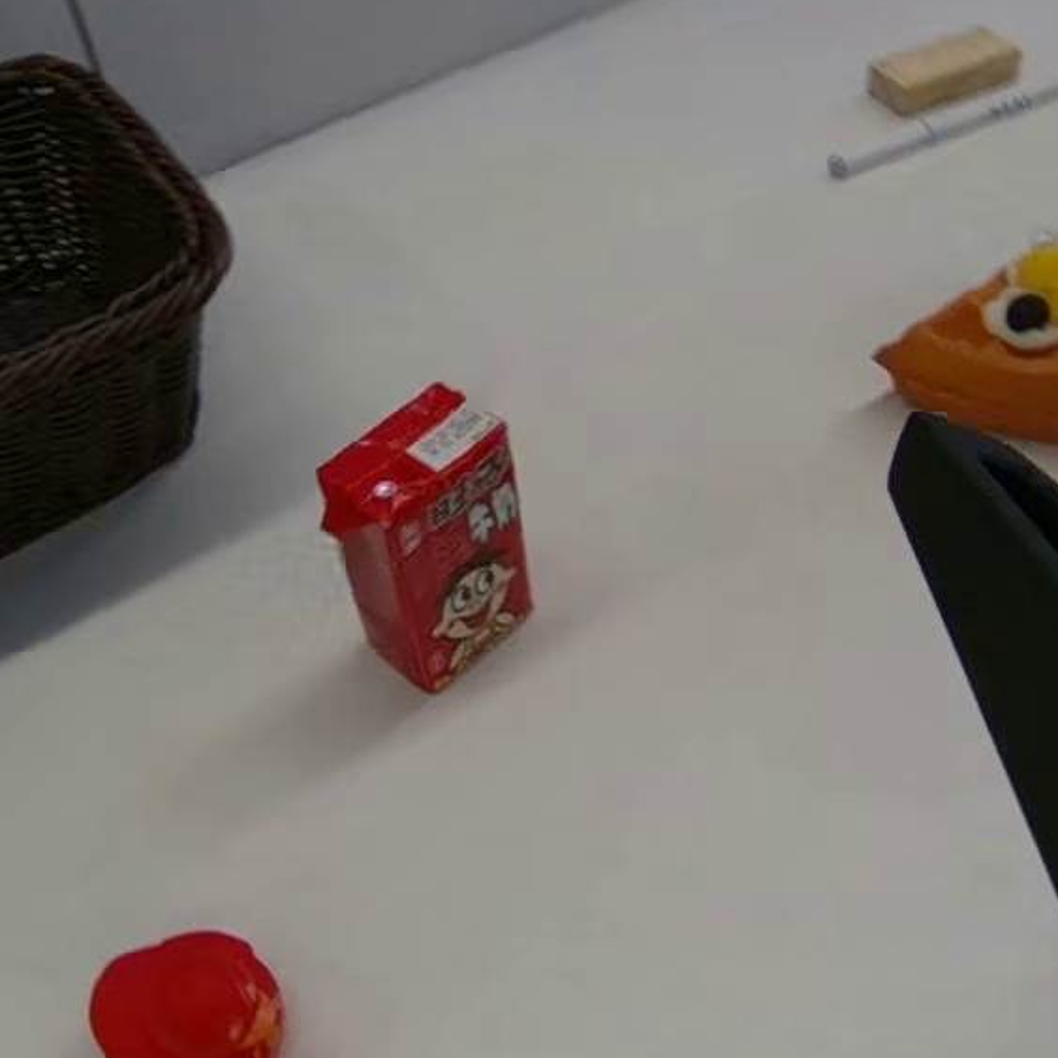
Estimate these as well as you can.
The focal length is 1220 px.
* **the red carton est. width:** 55 mm
